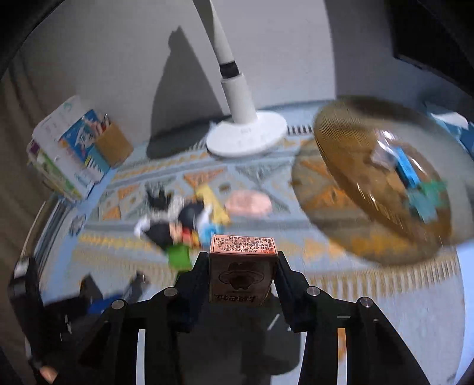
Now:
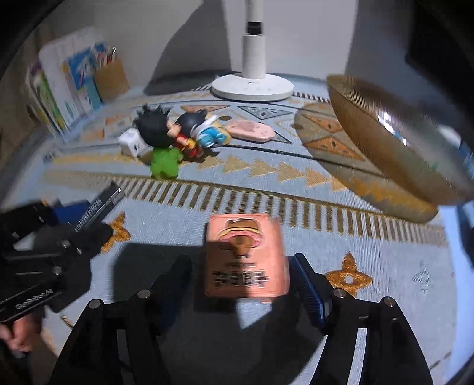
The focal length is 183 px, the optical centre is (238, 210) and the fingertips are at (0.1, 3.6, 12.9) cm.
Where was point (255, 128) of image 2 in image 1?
[251, 203]
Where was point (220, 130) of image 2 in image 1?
[218, 218]
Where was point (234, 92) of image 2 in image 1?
[228, 150]
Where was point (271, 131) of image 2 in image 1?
[267, 201]
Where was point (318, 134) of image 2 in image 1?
[316, 187]
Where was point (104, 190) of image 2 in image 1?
[132, 281]
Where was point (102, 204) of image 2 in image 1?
[133, 293]
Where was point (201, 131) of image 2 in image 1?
[201, 226]
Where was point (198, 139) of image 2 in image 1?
[200, 236]
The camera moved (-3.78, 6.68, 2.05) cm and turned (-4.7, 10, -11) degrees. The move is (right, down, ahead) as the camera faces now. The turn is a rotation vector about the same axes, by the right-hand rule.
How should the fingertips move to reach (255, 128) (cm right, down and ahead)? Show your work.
Same point in image 1: (251, 203)
Lens distortion: too large to triangulate
Estimated depth ≈ 19.4 cm
Right of the camera ≈ 1.9 cm
Down from the camera ≈ -9.4 cm
Offset = (right, down, depth) − fingertips = (1.9, -9.4, 19.4) − (0.1, 3.6, 12.9) = (1.8, -13.0, 6.5) cm
Between the fingers? no
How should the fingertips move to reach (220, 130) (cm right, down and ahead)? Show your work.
Same point in image 1: (218, 218)
Lens distortion: too large to triangulate
Estimated depth ≈ 18.6 cm
Right of the camera ≈ -2.0 cm
Down from the camera ≈ -8.7 cm
Offset = (right, down, depth) − fingertips = (-2.0, -8.7, 18.6) − (0.1, 3.6, 12.9) = (-2.1, -12.3, 5.7) cm
Between the fingers? no
